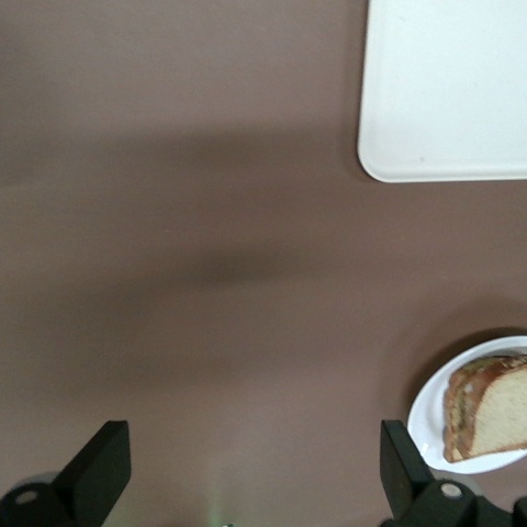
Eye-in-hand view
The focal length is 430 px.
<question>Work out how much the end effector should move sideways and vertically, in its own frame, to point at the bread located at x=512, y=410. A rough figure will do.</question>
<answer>Right by 28 centimeters / down by 13 centimeters</answer>
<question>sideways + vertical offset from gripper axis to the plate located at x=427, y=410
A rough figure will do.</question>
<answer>Right by 19 centimeters / down by 15 centimeters</answer>
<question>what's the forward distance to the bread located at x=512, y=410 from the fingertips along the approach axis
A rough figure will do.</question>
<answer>Around 32 centimeters</answer>
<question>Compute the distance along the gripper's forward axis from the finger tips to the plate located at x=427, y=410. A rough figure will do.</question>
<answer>Around 36 centimeters</answer>
